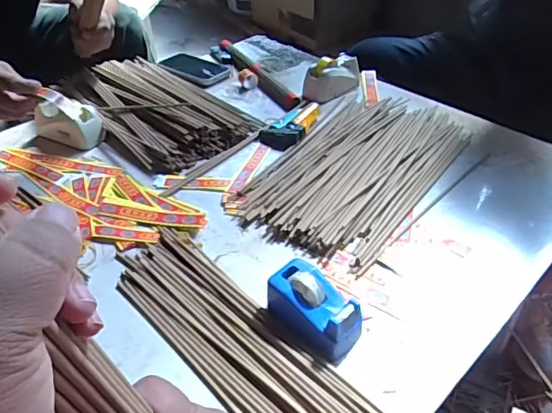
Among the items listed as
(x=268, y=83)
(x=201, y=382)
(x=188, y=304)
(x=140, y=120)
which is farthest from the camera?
(x=268, y=83)

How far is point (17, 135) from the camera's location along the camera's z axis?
830 mm

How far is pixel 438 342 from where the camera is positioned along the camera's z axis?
50.7cm

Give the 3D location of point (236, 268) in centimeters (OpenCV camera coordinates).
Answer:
(-4.7, 7.4, 58.4)

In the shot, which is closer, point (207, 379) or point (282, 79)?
point (207, 379)

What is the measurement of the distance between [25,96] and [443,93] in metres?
0.946

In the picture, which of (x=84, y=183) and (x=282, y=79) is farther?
(x=282, y=79)

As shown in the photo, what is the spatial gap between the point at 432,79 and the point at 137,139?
80.0cm

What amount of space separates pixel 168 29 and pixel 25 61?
1130 millimetres

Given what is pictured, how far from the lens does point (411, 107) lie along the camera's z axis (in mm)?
869

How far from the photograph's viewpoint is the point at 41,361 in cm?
14.3

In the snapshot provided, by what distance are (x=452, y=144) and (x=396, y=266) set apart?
11.51 inches

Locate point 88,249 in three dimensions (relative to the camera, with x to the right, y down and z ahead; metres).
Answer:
(-0.237, 0.054, 0.621)

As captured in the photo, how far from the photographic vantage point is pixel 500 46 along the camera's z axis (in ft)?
3.539

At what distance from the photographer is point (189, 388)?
18.55 inches

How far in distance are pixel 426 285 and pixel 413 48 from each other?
681mm

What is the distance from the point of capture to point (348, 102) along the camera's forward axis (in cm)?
89.1

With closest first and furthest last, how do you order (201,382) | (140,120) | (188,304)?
(201,382) → (188,304) → (140,120)

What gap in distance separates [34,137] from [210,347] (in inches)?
21.15

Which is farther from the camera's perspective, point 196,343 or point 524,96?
point 524,96

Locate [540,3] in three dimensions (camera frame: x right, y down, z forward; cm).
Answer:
(51.5, -39.7, 95.7)

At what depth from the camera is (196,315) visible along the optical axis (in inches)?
21.01

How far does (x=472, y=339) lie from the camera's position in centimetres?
50.4
